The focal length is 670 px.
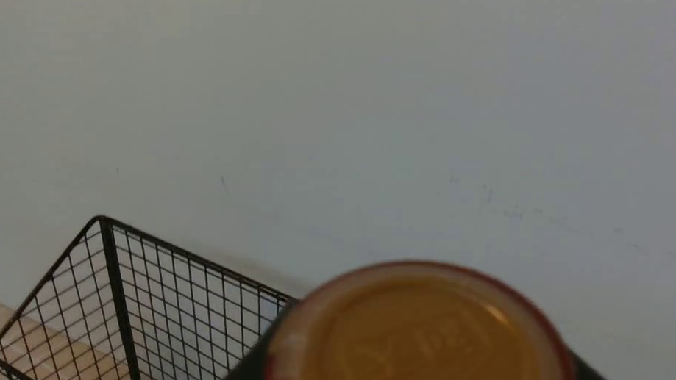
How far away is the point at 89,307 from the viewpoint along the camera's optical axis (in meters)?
0.654

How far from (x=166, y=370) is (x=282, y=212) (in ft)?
0.839

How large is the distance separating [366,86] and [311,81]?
4.0 cm

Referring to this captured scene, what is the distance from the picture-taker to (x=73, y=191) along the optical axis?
0.601m

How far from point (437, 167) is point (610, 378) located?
16.7cm

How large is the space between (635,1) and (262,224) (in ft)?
0.980

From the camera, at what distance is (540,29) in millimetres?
341

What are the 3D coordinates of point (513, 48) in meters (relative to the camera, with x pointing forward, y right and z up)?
(0.352, 0.094, 0.076)

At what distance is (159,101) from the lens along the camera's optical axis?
50.2cm

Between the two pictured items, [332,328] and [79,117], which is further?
[79,117]

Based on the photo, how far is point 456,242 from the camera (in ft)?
1.379

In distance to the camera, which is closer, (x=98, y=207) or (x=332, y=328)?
(x=332, y=328)

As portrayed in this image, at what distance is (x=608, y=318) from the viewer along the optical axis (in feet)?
1.269

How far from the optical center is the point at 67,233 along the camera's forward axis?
2.075 feet

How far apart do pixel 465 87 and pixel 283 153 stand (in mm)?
144

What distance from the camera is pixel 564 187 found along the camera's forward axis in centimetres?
36.8

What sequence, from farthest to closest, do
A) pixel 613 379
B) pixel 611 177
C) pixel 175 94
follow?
pixel 175 94
pixel 613 379
pixel 611 177

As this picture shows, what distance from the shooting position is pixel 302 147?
45.2 centimetres

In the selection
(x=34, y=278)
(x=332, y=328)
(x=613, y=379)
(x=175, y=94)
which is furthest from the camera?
(x=34, y=278)

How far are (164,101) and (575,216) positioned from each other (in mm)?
302

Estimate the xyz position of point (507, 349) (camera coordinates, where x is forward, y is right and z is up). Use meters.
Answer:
(0.082, 0.021, -0.020)

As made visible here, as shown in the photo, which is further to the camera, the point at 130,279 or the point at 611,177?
the point at 130,279

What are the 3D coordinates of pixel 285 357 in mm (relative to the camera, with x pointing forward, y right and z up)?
(83, -6, -21)
